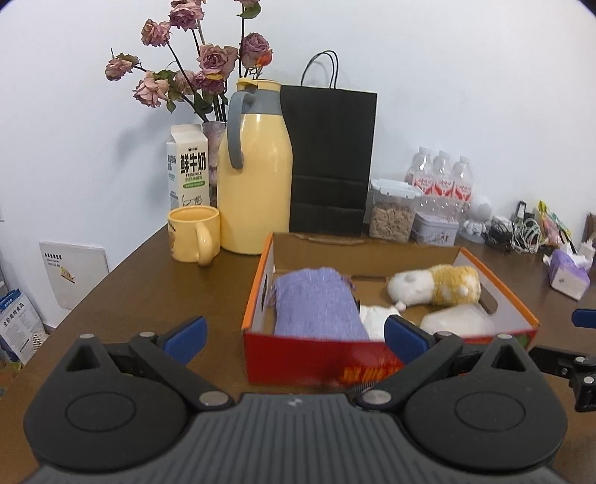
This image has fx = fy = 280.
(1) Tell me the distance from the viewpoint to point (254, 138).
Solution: 17.0 in
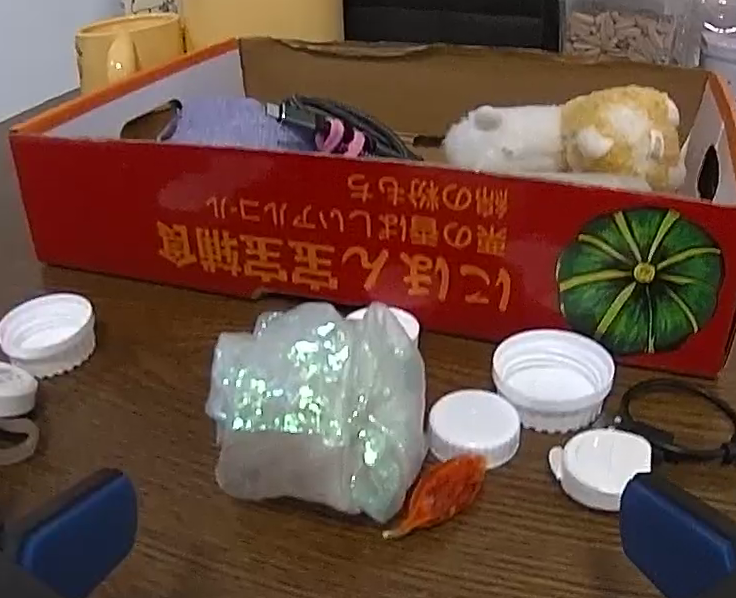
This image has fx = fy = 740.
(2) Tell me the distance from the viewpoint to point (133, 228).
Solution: 12.6 in
